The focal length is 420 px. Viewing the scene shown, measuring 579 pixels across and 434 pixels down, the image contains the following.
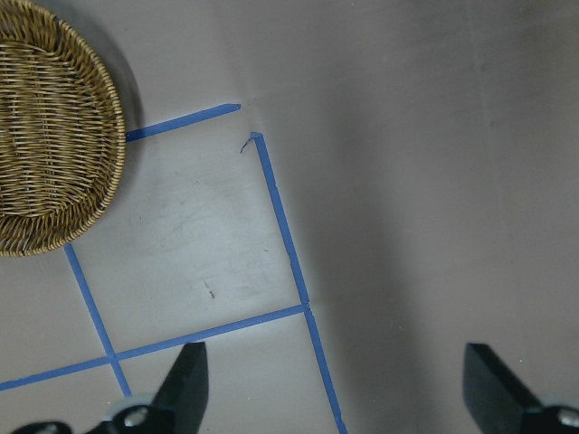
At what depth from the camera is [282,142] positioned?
0.44m

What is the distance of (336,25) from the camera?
1.374 ft

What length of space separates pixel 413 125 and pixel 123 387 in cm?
45.2

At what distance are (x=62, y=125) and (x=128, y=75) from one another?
8.5cm

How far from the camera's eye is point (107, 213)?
0.46 metres

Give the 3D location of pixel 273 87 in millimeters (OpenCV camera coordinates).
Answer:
(-24, -132, 431)

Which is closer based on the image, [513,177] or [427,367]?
[513,177]

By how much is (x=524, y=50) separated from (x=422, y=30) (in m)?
0.11

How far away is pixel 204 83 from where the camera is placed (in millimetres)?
429

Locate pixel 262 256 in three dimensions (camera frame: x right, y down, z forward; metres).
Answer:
(-0.038, 0.045, 0.471)

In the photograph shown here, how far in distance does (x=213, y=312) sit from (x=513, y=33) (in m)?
0.43

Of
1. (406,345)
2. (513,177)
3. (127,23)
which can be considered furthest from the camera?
(406,345)

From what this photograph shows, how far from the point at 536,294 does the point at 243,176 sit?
0.36 meters

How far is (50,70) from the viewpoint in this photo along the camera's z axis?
419 millimetres

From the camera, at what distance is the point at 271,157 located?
1.467ft

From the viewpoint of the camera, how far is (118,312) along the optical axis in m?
0.48

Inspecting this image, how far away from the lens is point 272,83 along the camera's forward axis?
16.94 inches

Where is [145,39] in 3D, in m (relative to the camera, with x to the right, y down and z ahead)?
(-0.151, -0.176, 0.418)

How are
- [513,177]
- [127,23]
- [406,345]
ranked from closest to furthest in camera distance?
[127,23] → [513,177] → [406,345]

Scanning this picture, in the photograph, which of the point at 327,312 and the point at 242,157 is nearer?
the point at 242,157

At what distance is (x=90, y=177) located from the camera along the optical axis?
44.0cm

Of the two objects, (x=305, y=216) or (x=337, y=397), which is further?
(x=337, y=397)

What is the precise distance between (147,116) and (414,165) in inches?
11.23
